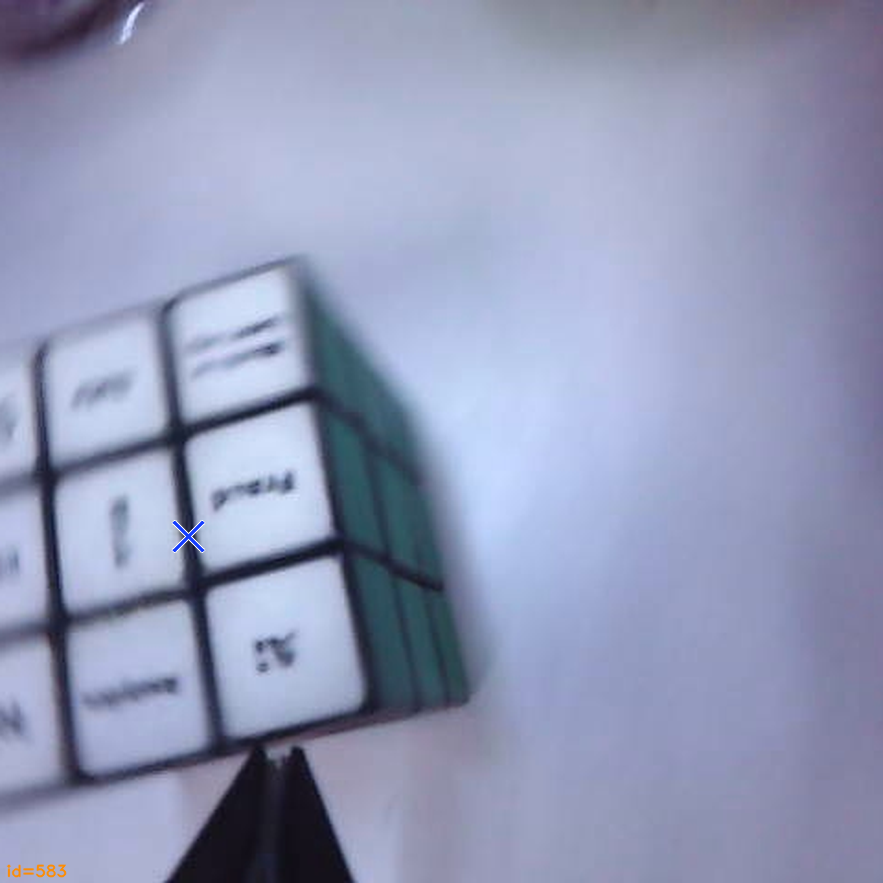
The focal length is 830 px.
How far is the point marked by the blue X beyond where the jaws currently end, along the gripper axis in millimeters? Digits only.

20

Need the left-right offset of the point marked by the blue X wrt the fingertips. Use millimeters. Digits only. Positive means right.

-12

